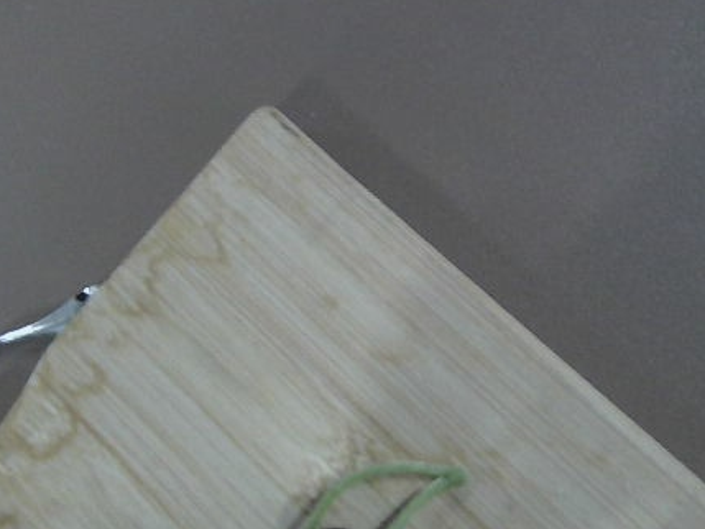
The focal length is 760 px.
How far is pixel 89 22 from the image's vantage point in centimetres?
21.8

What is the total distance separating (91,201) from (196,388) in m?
0.064

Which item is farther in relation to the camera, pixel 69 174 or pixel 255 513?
pixel 69 174

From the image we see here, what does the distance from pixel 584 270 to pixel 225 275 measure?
86 mm

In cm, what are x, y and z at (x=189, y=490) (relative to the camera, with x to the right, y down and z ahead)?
(-3.7, 5.2, 17.7)

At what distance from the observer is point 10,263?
212 mm

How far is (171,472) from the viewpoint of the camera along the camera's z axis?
0.178m

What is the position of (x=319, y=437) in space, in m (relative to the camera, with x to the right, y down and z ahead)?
(-0.007, 0.039, 0.172)

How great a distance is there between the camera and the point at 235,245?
183 mm

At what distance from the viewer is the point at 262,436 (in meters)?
0.175

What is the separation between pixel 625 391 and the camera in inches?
6.90

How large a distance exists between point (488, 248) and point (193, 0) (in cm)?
10.5

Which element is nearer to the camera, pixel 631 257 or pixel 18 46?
pixel 631 257

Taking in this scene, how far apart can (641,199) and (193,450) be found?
0.122m

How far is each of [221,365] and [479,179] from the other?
7.7cm

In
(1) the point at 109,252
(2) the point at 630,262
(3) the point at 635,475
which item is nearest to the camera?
(3) the point at 635,475

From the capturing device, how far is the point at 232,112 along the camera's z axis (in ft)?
0.672

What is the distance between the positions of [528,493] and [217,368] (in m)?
0.076

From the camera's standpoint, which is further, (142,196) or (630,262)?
(142,196)

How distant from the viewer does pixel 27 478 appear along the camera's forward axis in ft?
0.611

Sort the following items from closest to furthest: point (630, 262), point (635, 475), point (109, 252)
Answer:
point (635, 475) < point (630, 262) < point (109, 252)

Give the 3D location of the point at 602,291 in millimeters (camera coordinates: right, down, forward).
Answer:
(60, 7, 180)

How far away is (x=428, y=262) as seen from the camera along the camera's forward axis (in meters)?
0.173
